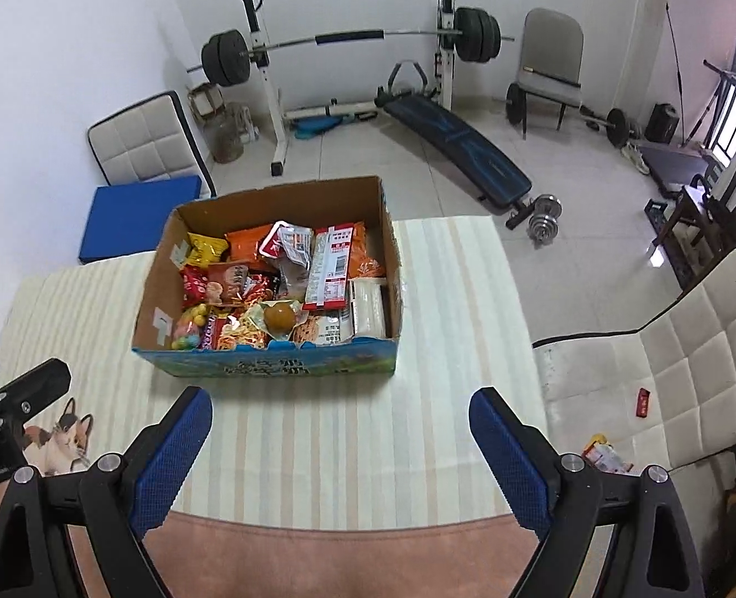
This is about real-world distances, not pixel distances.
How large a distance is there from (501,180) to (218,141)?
1593mm

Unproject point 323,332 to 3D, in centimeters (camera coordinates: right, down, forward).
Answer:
(-5.7, 4.3, 43.4)

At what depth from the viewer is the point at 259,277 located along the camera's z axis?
1.590 feet

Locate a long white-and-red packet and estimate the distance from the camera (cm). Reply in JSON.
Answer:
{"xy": [332, 267], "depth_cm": 45.6}

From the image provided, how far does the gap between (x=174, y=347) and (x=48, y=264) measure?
745 mm

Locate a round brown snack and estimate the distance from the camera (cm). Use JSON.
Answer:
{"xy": [280, 316], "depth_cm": 43.6}

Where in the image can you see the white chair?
(675, 362)

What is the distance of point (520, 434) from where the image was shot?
0.09 meters

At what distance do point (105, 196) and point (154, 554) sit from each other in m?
1.12

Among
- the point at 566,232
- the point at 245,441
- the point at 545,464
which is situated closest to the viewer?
the point at 545,464

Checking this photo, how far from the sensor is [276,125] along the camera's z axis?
1756mm

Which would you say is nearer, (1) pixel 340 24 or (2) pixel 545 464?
(2) pixel 545 464

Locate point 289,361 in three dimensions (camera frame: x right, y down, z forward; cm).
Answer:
(-8.8, 7.1, 37.6)

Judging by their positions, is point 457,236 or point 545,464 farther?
point 457,236

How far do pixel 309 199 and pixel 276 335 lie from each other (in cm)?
20.4

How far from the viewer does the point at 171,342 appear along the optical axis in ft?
1.45

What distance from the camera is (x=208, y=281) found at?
17.80 inches

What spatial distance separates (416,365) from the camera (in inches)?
17.30

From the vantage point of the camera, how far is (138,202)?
2.980 feet

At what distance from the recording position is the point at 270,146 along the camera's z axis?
1.90m
